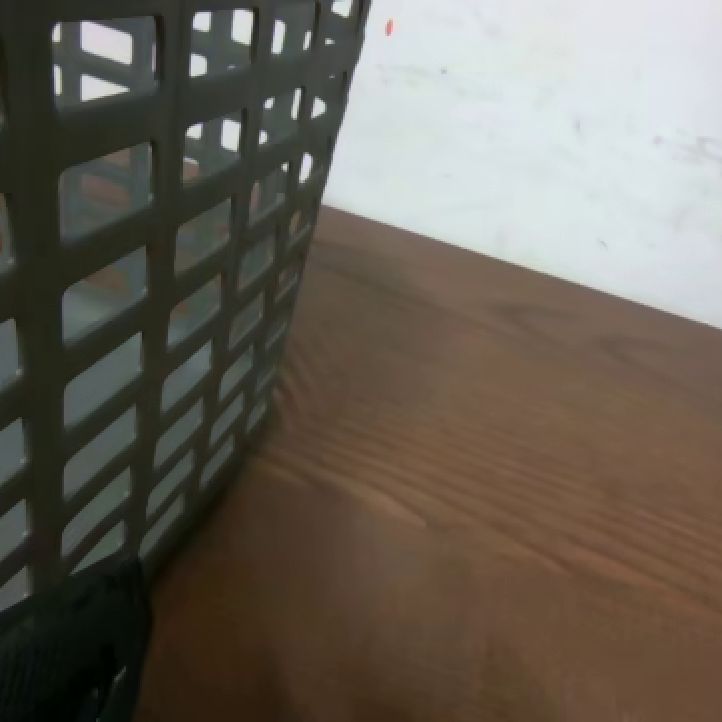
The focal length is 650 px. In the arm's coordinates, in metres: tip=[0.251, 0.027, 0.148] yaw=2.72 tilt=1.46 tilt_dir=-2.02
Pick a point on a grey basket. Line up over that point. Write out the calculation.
Grey basket: at (71, 149)
Going straight down, the gripper lands: below the image
Error right in the image ~ -0.074 m
Error up in the image ~ 0.049 m
Image right, in the arm's axes = (cos(yaw), sin(yaw)) = (cos(2.72), sin(2.72)) = (-0.912, 0.409)
Image up, in the arm's axes = (-sin(yaw), cos(yaw)) = (-0.409, -0.912)
Move = error right * image right + error up * image up = -0.074 * (-0.912, 0.409) + 0.049 * (-0.409, -0.912) = (0.047, -0.075) m
New position = tip + move = (0.251, 0.027) + (0.047, -0.075) = (0.298, -0.048) m
Distance to move = sqrt(0.047**2 + (-0.075)**2) = 0.089 m
Lined up to begin with (within 0.02 m)? 0.089 >= 0.02, so no
